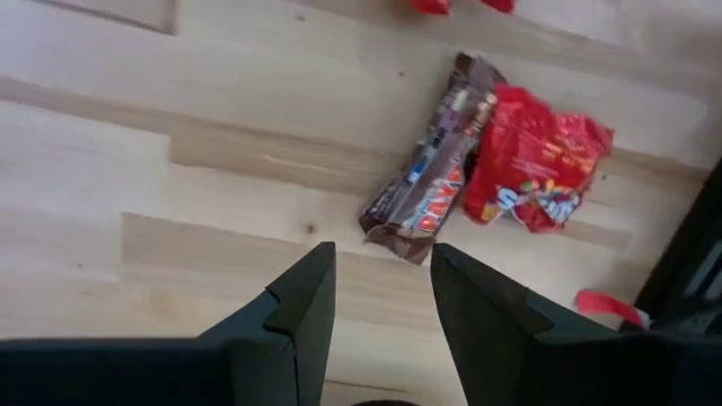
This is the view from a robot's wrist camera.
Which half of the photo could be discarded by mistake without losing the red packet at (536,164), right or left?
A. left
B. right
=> A
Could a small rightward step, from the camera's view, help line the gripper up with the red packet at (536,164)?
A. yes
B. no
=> A
